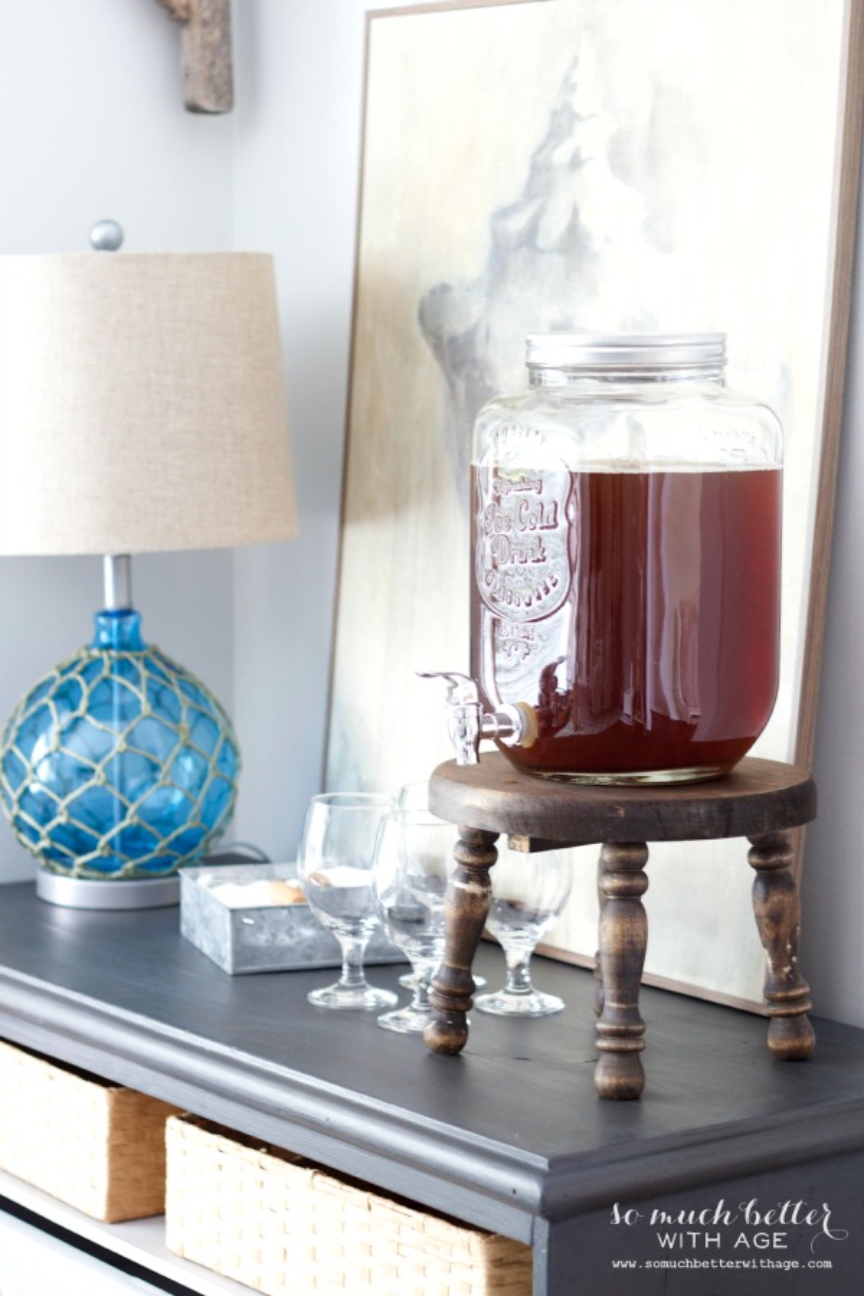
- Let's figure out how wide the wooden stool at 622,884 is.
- 20.5 centimetres
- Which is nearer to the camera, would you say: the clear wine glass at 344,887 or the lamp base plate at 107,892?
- the clear wine glass
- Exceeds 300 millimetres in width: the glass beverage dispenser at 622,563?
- no
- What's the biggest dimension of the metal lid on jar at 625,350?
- 12.0 centimetres
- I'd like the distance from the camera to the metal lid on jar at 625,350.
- 175.1 centimetres
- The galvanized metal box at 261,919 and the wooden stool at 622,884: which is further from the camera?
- the galvanized metal box
